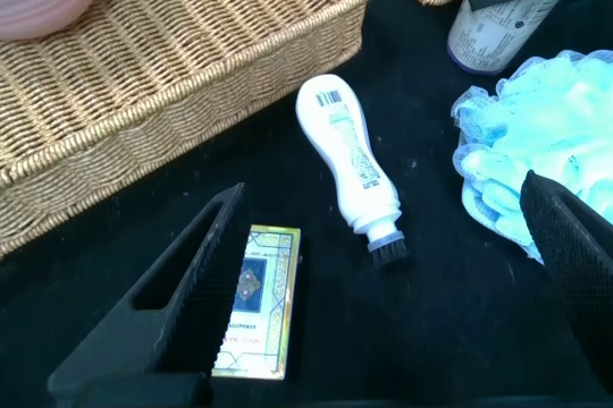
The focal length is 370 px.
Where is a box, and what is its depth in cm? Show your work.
Location: (259, 300)
Edges: (249, 379), (265, 225)
Span in the image = √((265 − 249)² + (379 − 225)²) = 155 px
True span ≈ 9.6 cm
Depth = focal length × true span / span in the image = 370 × 9.6 / 155 = 22.9 cm
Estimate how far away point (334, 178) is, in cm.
26.8
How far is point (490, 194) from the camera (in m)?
0.241
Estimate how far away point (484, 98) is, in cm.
25.0
